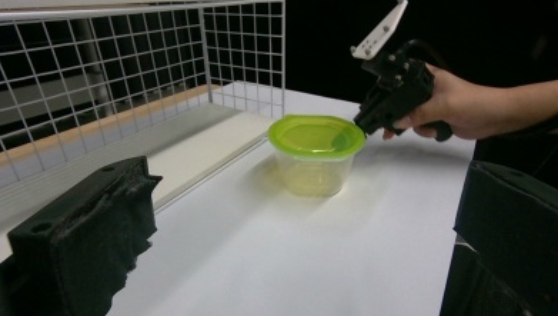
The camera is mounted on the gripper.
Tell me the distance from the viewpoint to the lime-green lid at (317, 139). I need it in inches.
15.0 inches
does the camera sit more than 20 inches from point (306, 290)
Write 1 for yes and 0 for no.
0
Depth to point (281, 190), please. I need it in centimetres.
35.3 centimetres
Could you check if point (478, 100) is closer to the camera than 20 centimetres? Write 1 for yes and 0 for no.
0
